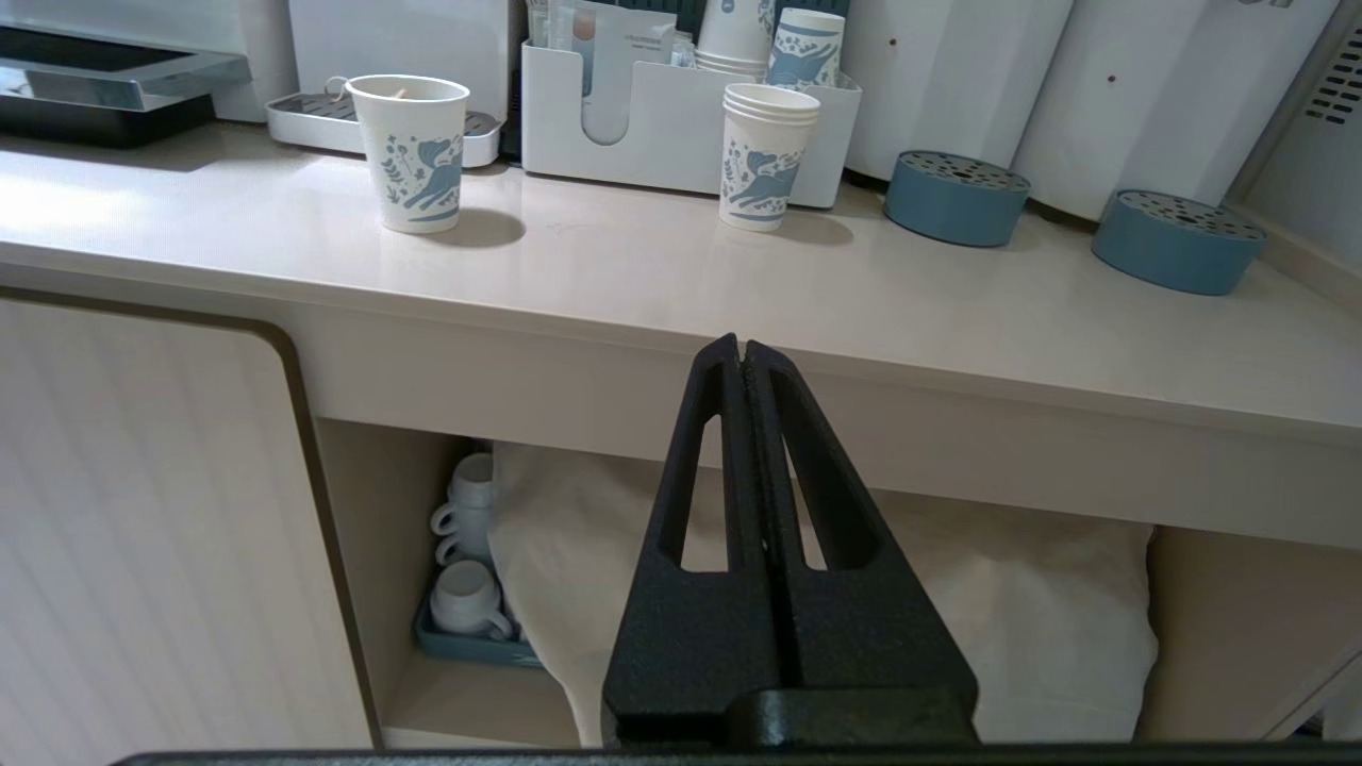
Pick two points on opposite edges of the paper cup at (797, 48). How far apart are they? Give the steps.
Actual span ≈ 5.6 cm
Edges: (772, 44), (839, 55)
Span in the image = √((839 − 772)² + (55 − 44)²) = 68 px
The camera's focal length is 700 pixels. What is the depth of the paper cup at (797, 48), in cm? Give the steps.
Distance = focal length × actual span / span in the image = 700 × 5.6 / 68 = 57.6 cm
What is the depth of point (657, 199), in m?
0.603
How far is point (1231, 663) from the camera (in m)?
0.660
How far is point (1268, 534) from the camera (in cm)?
49.3
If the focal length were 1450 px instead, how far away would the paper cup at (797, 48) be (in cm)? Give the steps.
Distance = focal length × actual span / span in the image = 1450 × 5.6 / 68 = 119.4 cm
